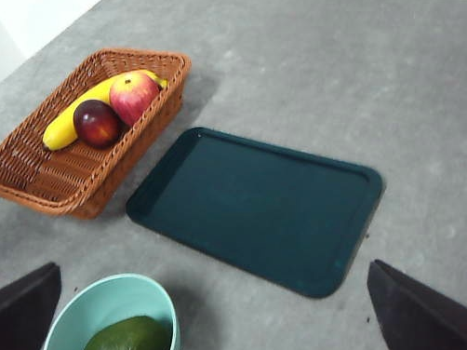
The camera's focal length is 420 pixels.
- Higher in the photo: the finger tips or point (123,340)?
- The finger tips
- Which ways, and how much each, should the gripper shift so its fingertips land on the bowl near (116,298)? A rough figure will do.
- Left: 9cm, down: 19cm and forward: 23cm
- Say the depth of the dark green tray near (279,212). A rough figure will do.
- About 45cm
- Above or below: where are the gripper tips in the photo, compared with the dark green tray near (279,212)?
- Below
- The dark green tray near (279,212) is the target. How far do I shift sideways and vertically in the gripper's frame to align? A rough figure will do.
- Right: 7cm and down: 13cm
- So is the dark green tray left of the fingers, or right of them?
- Right
